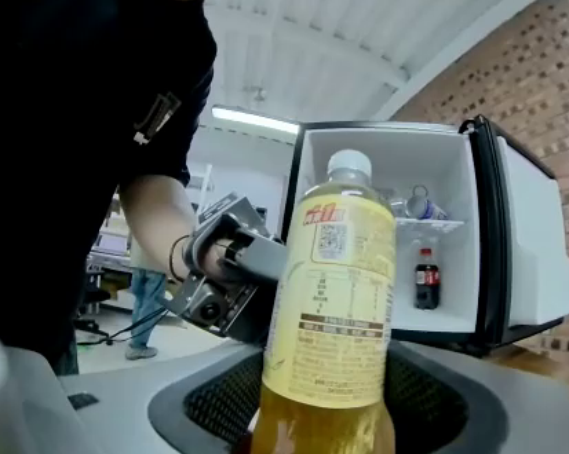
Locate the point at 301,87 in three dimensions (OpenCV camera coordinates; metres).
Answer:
(0.146, -1.753, 2.384)

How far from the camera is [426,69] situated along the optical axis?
1.402 metres

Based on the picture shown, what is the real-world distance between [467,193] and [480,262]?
6.03 inches

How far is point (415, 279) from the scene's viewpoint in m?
0.487

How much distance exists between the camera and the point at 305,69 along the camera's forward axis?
2.104 meters

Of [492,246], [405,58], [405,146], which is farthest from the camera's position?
[405,58]

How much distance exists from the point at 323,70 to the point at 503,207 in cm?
252.2

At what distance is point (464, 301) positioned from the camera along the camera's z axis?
1.017 ft

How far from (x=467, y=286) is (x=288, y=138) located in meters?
3.558

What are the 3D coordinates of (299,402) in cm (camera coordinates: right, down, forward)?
(0.4, 8.0, 7.8)

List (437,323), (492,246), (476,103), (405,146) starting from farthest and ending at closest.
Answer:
(476,103), (405,146), (437,323), (492,246)

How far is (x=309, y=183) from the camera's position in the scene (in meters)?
0.524

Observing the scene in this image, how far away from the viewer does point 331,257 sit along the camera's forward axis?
0.314 feet

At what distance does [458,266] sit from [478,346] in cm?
18.1

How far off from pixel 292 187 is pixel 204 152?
11.836ft

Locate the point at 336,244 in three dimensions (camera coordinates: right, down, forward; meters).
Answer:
(0.025, 0.008, 0.096)

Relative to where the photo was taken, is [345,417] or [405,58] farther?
[405,58]

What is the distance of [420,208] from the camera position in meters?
0.387

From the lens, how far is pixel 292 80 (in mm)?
2298

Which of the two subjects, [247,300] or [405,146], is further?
[405,146]

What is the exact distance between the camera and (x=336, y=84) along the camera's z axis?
222.4cm

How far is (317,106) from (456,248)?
2850 millimetres

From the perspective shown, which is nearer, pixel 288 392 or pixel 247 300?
pixel 288 392
